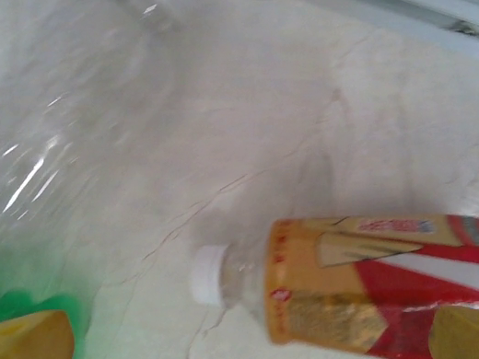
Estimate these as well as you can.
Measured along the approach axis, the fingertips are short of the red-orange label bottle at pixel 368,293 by 3.6 centimetres.
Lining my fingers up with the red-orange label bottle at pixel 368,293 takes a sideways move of 4.4 centimetres to the right.
